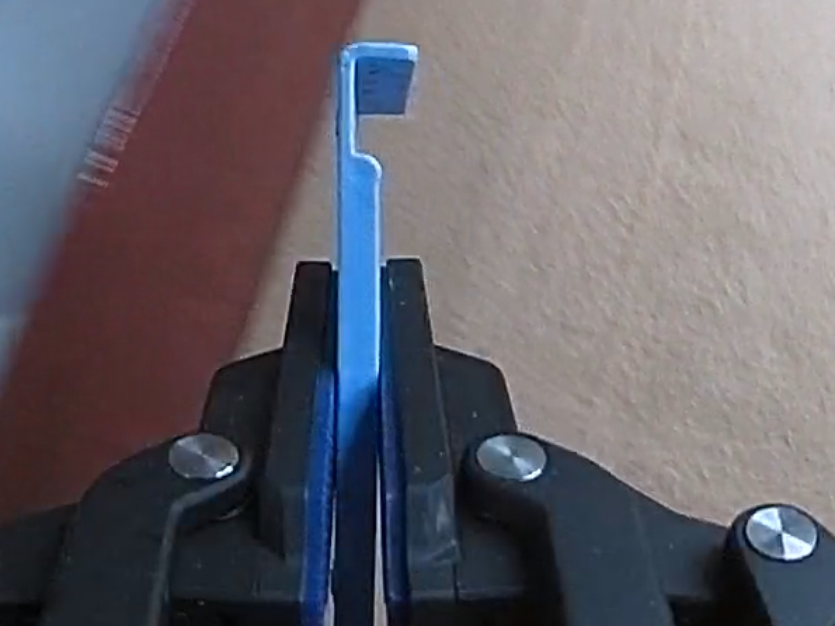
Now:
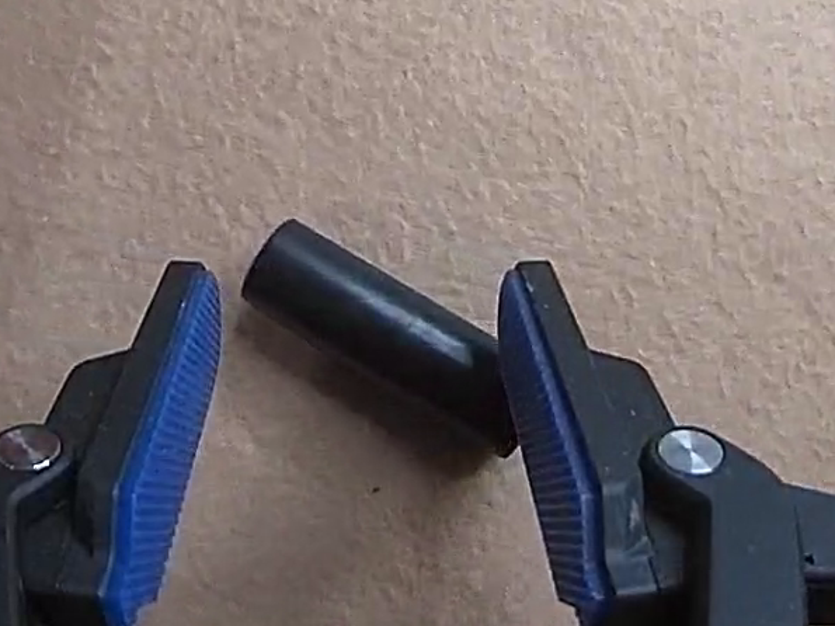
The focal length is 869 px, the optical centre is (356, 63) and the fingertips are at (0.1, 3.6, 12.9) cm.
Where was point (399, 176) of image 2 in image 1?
[672, 441]
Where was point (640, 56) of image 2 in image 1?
[833, 356]
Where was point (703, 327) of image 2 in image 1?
out of view
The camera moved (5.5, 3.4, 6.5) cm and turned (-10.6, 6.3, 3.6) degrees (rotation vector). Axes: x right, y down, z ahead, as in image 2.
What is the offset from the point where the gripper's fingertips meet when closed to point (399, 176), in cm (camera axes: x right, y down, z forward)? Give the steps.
Same point in image 1: (672, 441)
Lens distortion: too large to triangulate
Estimated depth: about 15.3 cm
Right of the camera = (x - centre x) * depth / focal length = (399 - 356) * 15.3 / 869 = 0.8 cm
Down from the camera = (y - centre y) * depth / focal length = (176 - 63) * 15.3 / 869 = 2.0 cm
From the fingertips = (right, down, depth) - fingertips = (0.8, 2.0, 15.3) - (0.1, 3.6, 12.9) = (0.7, -1.6, 2.4) cm
Would closing now pinch that exact spot? no
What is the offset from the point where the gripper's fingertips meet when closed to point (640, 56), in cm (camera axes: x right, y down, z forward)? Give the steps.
Same point in image 1: (833, 356)
Lens distortion: too large to triangulate
Estimated depth: about 15.8 cm
Right of the camera: about 5.4 cm
Down from the camera: about -0.1 cm
From the fingertips = (right, down, depth) - fingertips = (5.4, -0.1, 15.8) - (0.1, 3.6, 12.9) = (5.3, -3.7, 2.9) cm
Would closing now pinch that exact spot? no
